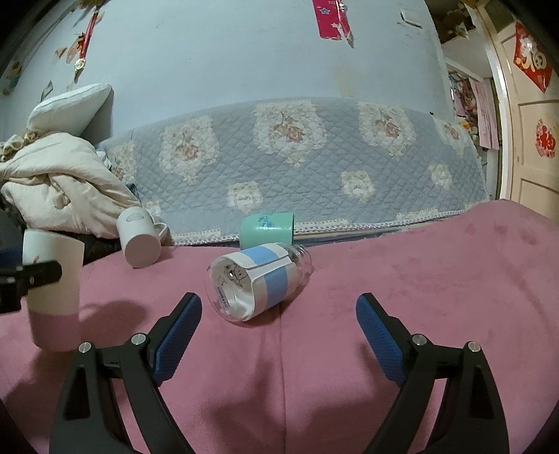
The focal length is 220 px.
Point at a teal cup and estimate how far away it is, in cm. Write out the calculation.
Position in the image: (266, 227)
Endpoints: (240, 232), (293, 227)
Apparent size = √((293 - 240)² + (232 - 227)²) = 53 px
Actual size ≈ 8.9 cm
Distance from the camera = focal length × actual size / apparent size = 220 × 8.9 / 53 = 36.9 cm
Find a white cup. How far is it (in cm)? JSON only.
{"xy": [140, 235], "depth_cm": 30.6}
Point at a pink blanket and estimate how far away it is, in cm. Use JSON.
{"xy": [296, 380], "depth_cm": 15.5}
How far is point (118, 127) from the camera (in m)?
0.581
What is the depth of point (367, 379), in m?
0.132
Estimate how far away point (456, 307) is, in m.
0.167
